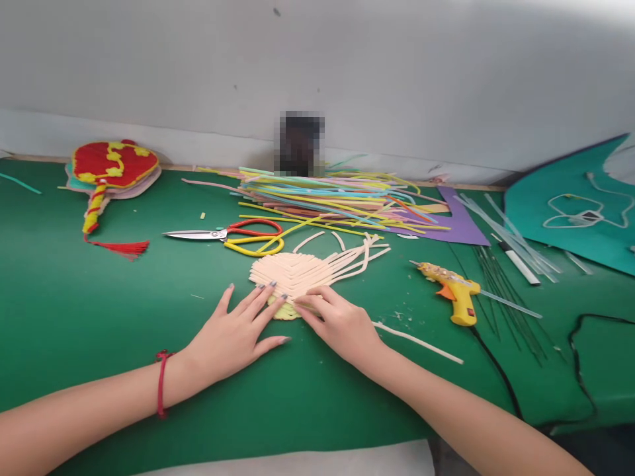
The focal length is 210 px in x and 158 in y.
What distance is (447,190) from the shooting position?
639mm

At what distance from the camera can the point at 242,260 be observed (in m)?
0.33

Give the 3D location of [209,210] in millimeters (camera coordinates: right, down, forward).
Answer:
(-214, -72, 380)

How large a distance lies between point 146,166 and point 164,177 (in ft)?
0.16

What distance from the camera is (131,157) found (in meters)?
0.35

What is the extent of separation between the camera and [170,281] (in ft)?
0.91

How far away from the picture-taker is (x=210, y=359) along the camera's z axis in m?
0.21

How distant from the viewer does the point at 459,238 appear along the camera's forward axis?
510mm

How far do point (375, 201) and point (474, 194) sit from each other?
1.204 ft

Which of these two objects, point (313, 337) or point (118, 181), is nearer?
point (313, 337)

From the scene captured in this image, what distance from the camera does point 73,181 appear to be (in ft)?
1.00

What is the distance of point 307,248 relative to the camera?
15.00 inches

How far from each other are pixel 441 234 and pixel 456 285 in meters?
0.16

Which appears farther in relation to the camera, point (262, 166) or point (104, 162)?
point (262, 166)

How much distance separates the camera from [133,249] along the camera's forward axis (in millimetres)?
291

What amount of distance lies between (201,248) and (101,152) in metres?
0.32

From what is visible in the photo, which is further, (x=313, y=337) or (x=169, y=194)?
(x=169, y=194)

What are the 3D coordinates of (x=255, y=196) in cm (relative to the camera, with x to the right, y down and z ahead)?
(-12.5, -11.1, 40.1)

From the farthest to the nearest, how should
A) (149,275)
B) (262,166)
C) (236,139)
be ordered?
(262,166)
(236,139)
(149,275)

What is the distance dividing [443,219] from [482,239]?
9.4 centimetres

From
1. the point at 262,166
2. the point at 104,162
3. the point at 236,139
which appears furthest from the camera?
the point at 262,166

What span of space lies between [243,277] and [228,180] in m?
0.29

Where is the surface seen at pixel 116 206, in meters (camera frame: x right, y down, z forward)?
(-0.380, -0.079, 0.334)
